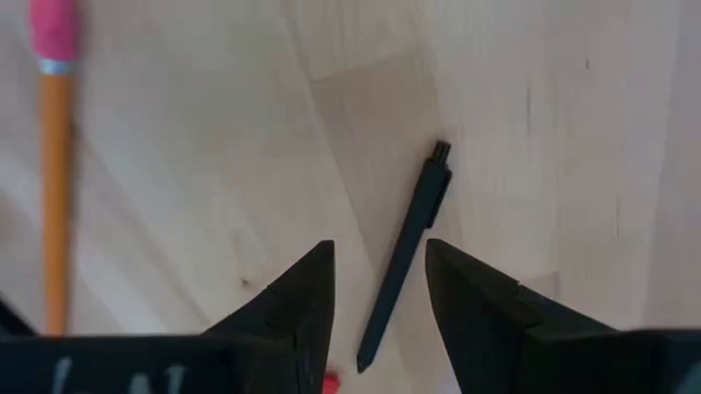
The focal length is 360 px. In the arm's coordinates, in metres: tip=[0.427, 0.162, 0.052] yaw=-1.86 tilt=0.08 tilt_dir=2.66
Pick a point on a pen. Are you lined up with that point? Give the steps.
Pen: at (404, 254)
Going straight down, the gripper lands at: (375, 181)
Gap right in the image ≈ 0.016 m
Gap up in the image ≈ -0.038 m
Image right, in the arm's axes = (cos(yaw), sin(yaw)) = (cos(-1.86), sin(-1.86)) = (-0.285, -0.958)
Image up, in the arm's axes = (-sin(yaw), cos(yaw)) = (0.958, -0.285)
Move = gap right · image right + gap up · image up = 0.016 · (-0.285, -0.958) + (-0.038) · (0.958, -0.285) = (-0.041, -0.004) m
Goal = tip + move = (0.427, 0.162) + (-0.041, -0.004) = (0.386, 0.158) m
Distance to move = √((-0.041)² + (-0.004)²) = 0.041 m
Lined up (within 0.02 m)? 0.041 ≥ 0.02, so no
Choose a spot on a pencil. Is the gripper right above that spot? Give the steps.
Pencil: at (55, 174)
Going straight down, the gripper lands at: (375, 181)
Gap right in the image ≈ -0.142 m
Gap up in the image ≈ 0.006 m
Image right, in the arm's axes = (cos(yaw), sin(yaw)) = (cos(-1.86), sin(-1.86)) = (-0.285, -0.958)
Image up, in the arm's axes = (-sin(yaw), cos(yaw)) = (0.958, -0.285)
Move = gap right · image right + gap up · image up = -0.142 · (-0.285, -0.958) + 0.006 · (0.958, -0.285) = (0.046, 0.134) m
Goal = tip + move = (0.427, 0.162) + (0.046, 0.134) = (0.473, 0.296) m
Distance to move = √(0.046² + 0.134²) = 0.142 m
Lined up (within 0.02 m)? 0.142 ≥ 0.02, so no
